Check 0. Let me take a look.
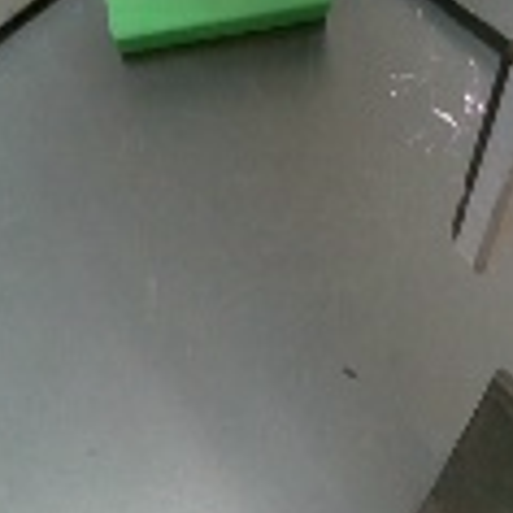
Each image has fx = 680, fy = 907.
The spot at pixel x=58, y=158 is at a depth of 29.8 centimetres.
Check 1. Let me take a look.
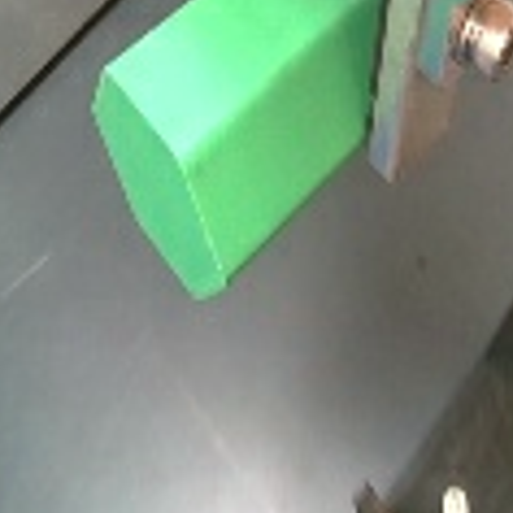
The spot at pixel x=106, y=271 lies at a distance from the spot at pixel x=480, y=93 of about 19.9 centimetres.
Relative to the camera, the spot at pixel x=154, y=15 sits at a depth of 38.4 centimetres.
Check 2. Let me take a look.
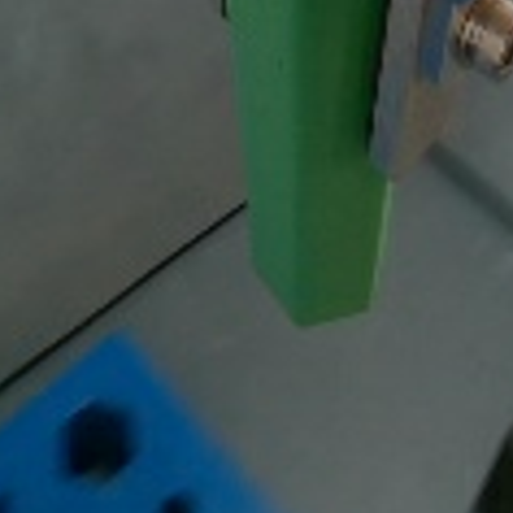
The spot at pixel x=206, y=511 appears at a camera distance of 36.9 centimetres.
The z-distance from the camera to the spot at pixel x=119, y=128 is 50.1 centimetres.
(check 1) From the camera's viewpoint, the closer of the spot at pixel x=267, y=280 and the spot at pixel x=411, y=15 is the spot at pixel x=411, y=15.
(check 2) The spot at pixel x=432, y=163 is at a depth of 64.4 centimetres.
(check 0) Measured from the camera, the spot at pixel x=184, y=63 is 31.8 centimetres away.
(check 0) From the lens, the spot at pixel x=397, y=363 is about 25.4 centimetres away.
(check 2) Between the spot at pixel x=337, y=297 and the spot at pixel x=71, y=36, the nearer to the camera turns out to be the spot at pixel x=337, y=297.
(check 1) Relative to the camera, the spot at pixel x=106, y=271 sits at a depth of 34.2 centimetres.
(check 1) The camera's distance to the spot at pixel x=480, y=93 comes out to 33.5 centimetres.
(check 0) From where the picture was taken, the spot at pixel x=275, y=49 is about 31.8 centimetres away.
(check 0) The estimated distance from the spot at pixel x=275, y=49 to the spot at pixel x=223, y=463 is 14.9 centimetres.
